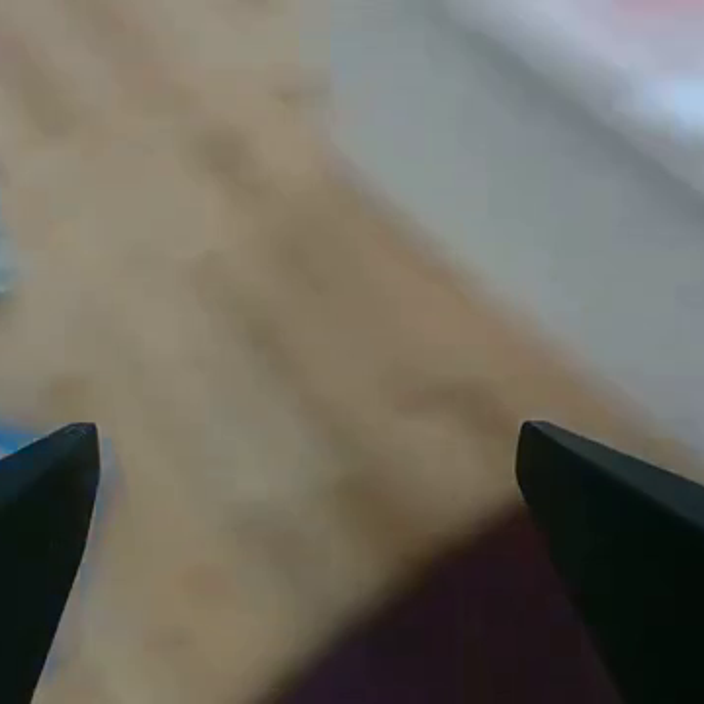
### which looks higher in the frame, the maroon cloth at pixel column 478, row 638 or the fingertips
the fingertips

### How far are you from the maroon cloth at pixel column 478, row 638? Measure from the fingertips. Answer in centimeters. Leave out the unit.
21.5

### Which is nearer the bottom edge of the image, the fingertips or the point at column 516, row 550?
the point at column 516, row 550

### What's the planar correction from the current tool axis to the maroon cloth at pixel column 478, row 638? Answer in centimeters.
right 8.1 / down 15.9

